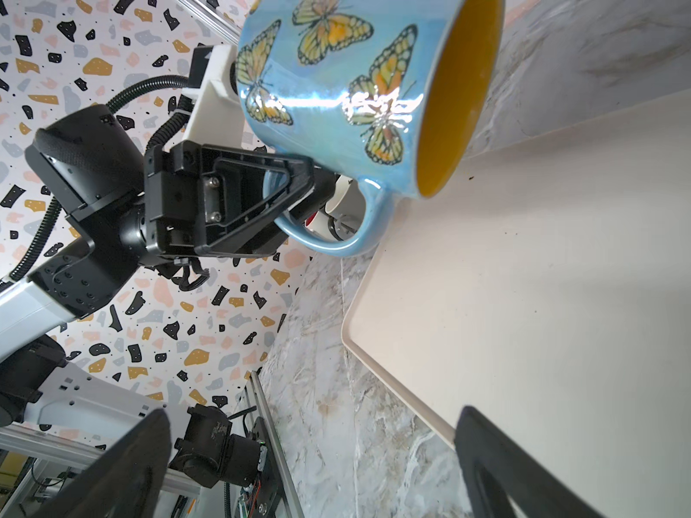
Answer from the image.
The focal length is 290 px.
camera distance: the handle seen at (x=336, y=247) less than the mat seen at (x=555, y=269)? Yes.
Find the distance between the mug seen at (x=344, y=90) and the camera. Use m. ~0.120 m.
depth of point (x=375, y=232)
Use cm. ~14.6 cm.
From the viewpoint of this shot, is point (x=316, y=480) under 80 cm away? Yes.
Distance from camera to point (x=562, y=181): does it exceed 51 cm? No.
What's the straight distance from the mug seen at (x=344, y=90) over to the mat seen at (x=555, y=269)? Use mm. ~211 mm.
